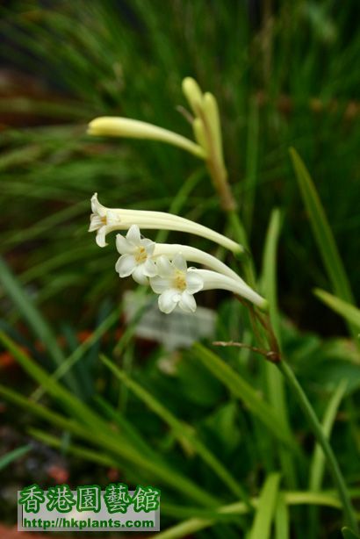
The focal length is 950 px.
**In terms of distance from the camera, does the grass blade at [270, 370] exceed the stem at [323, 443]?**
yes

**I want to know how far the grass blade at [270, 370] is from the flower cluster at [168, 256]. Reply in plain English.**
Best guess: 15.4 centimeters.

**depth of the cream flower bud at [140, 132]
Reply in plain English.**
46.8 centimeters, roughly.

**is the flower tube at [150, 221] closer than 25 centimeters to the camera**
no

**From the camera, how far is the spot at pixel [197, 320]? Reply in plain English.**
That's 59.4 centimeters.

